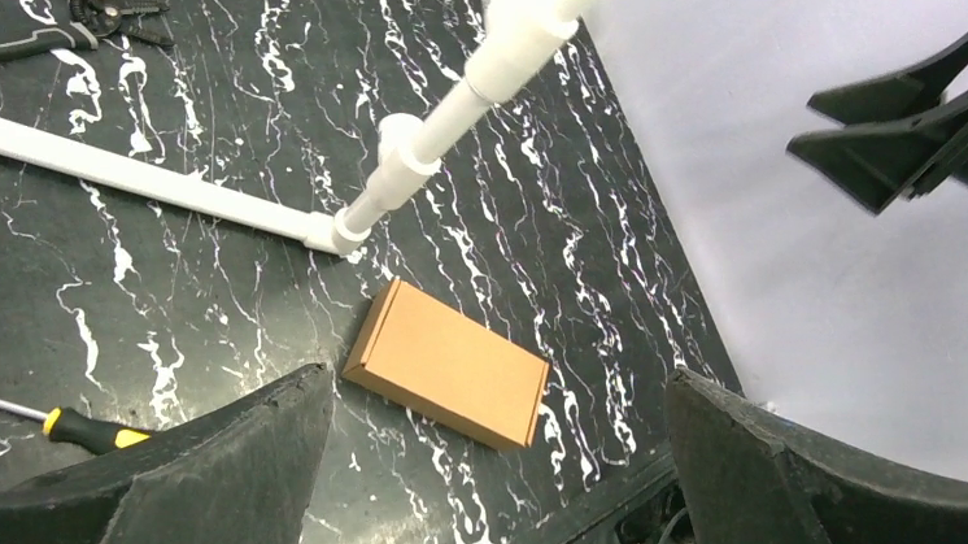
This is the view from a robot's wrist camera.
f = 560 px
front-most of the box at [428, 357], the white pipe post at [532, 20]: The white pipe post
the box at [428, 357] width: 9.7 cm
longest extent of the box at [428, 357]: 18.8 cm
